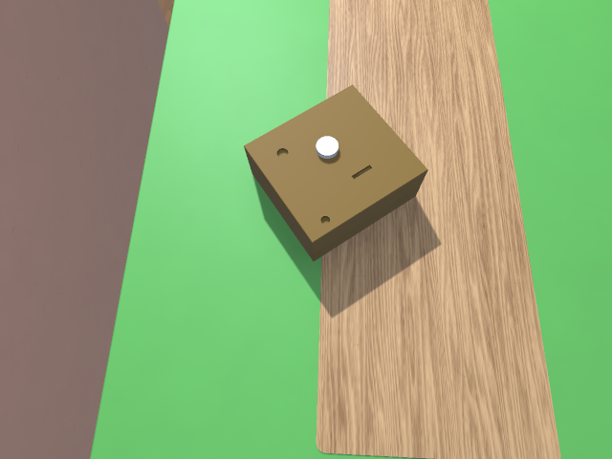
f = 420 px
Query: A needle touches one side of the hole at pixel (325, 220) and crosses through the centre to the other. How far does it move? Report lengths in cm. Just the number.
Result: 0.9
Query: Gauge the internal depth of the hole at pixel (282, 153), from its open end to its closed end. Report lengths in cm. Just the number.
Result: 0.4
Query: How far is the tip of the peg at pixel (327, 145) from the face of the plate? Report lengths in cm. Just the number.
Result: 0.6
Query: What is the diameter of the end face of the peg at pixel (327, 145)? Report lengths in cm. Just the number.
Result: 2.3
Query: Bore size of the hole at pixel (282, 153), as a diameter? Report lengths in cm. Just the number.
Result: 1.1
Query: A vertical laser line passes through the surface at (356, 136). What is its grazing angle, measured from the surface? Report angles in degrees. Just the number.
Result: 90
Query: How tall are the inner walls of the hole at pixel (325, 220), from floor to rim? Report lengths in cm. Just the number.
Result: 0.4
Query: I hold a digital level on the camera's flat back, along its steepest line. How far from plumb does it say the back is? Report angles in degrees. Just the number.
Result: 68
